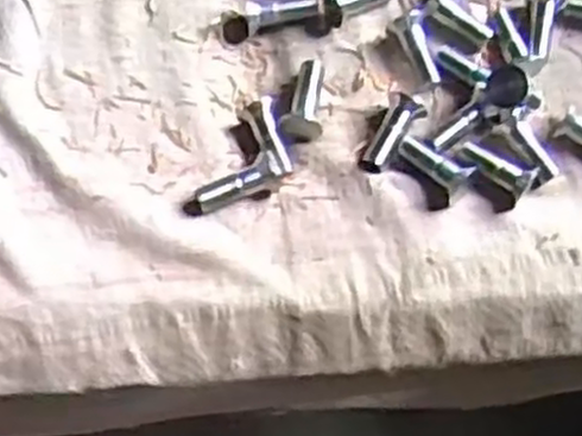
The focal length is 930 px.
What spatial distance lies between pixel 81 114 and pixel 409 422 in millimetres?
371

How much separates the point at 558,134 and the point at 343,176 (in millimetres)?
101

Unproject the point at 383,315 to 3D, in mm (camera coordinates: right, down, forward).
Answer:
(40, 42, 401)

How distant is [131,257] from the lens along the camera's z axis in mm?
397

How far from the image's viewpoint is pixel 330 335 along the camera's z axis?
1.313 feet

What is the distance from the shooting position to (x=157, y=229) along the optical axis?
1.308 ft

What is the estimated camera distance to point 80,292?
38.9 cm

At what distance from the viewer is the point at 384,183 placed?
1.351 ft

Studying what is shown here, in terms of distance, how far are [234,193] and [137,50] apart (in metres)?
0.089

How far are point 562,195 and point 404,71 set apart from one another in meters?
0.094

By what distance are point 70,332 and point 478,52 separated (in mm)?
225

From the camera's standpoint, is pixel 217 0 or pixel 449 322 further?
pixel 217 0

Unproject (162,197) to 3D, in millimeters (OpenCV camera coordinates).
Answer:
(-56, -9, 409)

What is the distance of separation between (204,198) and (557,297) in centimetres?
16.1

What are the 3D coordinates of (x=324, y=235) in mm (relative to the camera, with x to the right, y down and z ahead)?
(15, 8, 406)

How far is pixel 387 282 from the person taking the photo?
15.64 inches

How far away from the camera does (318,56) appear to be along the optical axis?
17.30 inches

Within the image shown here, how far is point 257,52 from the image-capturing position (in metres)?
0.443

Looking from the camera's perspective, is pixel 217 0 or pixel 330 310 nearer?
pixel 330 310

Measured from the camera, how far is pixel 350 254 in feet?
1.318

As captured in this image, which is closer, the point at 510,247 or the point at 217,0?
the point at 510,247
